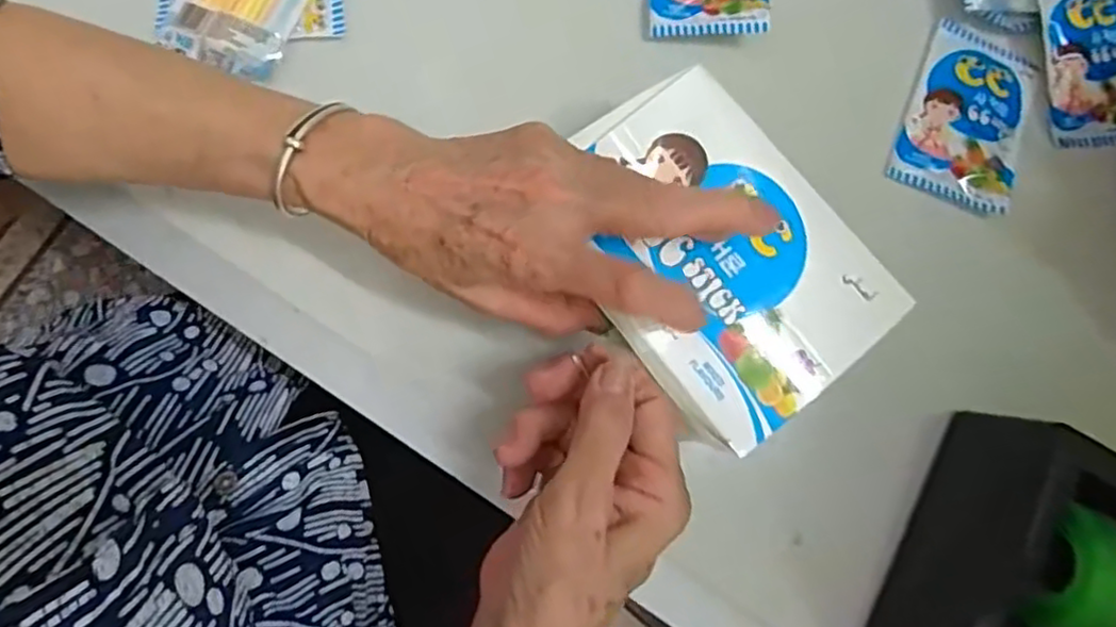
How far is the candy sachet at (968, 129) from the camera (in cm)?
38.8
